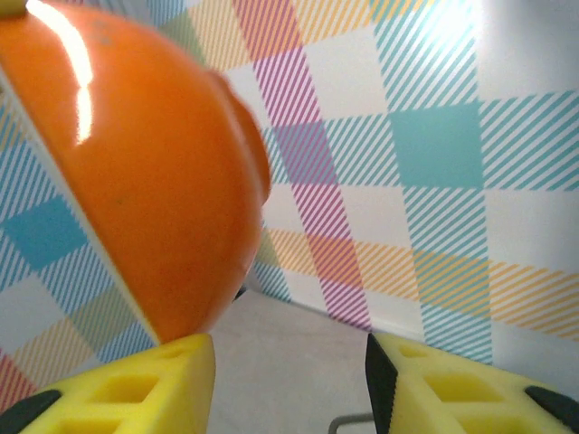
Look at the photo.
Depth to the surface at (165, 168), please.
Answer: 7.6 centimetres
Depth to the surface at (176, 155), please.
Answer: 7.8 centimetres
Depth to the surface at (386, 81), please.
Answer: 36.0 centimetres
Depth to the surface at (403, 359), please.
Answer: 7.3 centimetres
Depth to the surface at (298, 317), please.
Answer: 64.3 centimetres
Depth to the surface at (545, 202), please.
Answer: 32.4 centimetres
